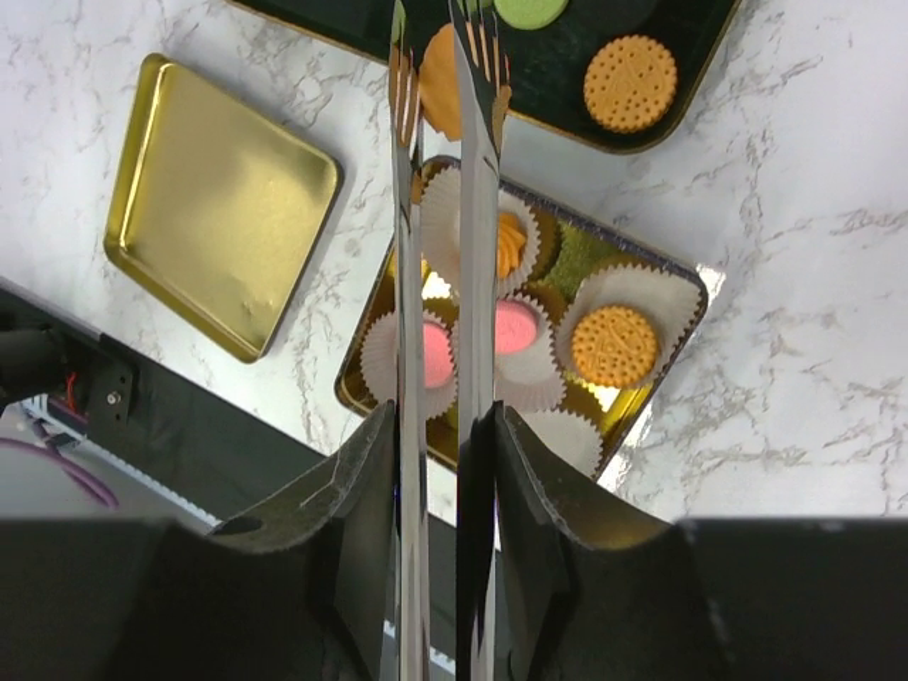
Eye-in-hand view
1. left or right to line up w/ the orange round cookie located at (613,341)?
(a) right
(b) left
a
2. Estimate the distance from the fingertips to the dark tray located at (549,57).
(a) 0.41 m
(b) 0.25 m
b
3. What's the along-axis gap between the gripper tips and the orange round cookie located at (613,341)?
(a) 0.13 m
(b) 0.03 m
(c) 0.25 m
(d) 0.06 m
a
